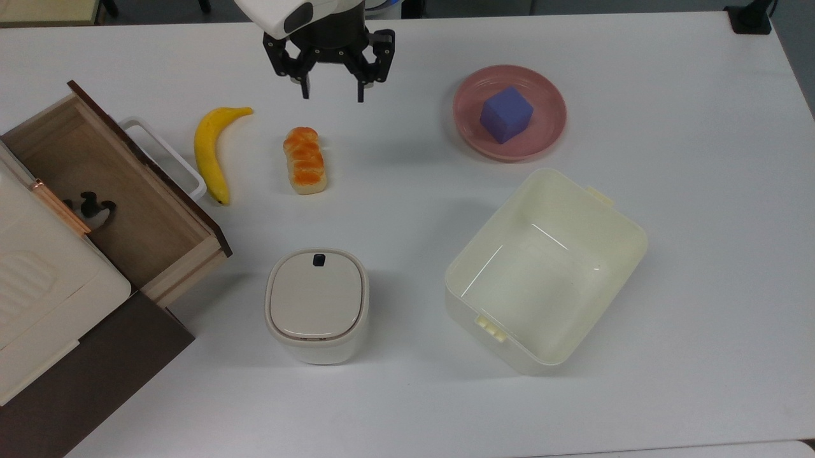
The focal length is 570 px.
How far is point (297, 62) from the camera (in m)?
0.653
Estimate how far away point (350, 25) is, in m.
0.555
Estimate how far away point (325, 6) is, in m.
0.505
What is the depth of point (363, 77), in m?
0.650
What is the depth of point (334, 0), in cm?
50.4
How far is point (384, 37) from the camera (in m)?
0.609
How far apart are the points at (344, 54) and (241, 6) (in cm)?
13.5
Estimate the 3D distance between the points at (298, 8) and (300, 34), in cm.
8.0
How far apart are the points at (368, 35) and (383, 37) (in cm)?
1.6
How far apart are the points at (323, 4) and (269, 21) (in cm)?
5.2
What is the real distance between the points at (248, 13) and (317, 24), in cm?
7.2
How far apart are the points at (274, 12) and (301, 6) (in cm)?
2.4
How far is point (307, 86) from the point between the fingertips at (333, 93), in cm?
3.2
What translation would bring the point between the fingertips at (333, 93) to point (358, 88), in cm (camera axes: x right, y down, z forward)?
3.4, 0.0, -2.9
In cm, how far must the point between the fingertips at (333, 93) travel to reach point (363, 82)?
5.8
